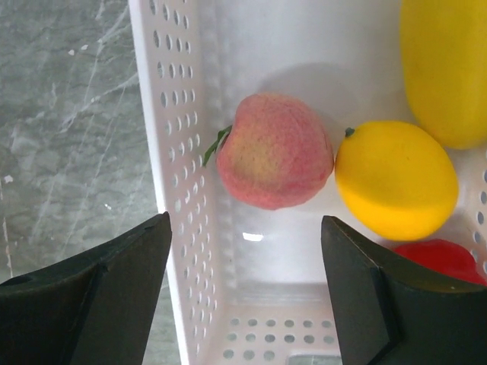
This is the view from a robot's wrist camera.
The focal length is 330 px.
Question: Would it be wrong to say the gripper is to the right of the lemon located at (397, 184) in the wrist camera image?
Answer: Yes.

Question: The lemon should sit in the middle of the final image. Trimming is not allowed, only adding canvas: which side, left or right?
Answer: Right.

